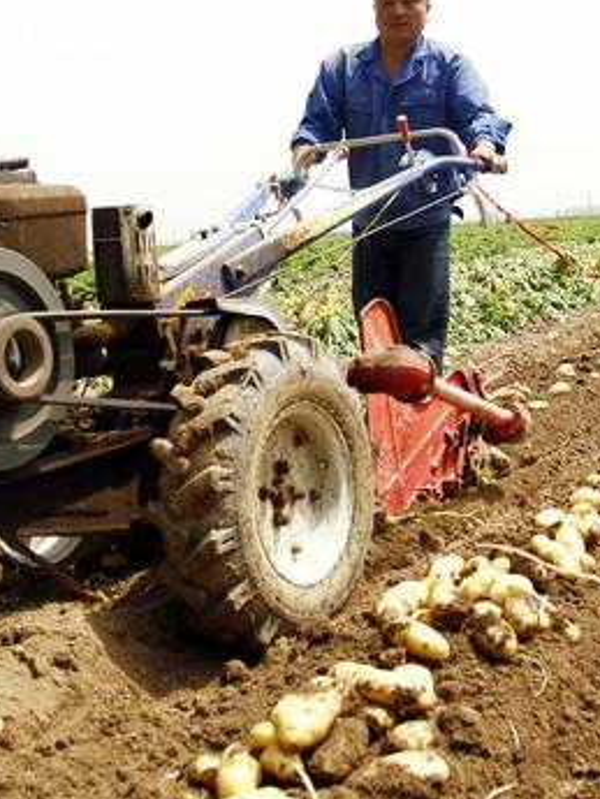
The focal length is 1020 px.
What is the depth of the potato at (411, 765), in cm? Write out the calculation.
Edges: (380, 759), (451, 775)
Physical size ~ 15.0 cm
Size in the image = sqrt((451 - 380)**2 + (775 - 759)**2) = 73 px
Distance from the camera = focal length * physical size / size in the image = 1020 * 15.0 / 73 = 209.6 cm
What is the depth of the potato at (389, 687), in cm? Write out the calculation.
Edges: (328, 673), (433, 677)
Physical size ~ 24.2 cm
Size in the image = sqrt((433 - 328)**2 + (677 - 673)**2) = 105 px
Distance from the camera = focal length * physical size / size in the image = 1020 * 24.2 / 105 = 235.1 cm
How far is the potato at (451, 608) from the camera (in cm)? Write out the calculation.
Edges: (454, 587), (454, 630)
Physical size ~ 11.8 cm
Size in the image = 630 - 587 = 43 px
Distance from the camera = focal length * physical size / size in the image = 1020 * 11.8 / 43 = 279.9 cm
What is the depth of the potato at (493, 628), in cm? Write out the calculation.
Edges: (474, 604), (511, 662)
Physical size ~ 17.9 cm
Size in the image = sqrt((511 - 474)**2 + (662 - 604)**2) = 69 px
Distance from the camera = focal length * physical size / size in the image = 1020 * 17.9 / 69 = 264.6 cm
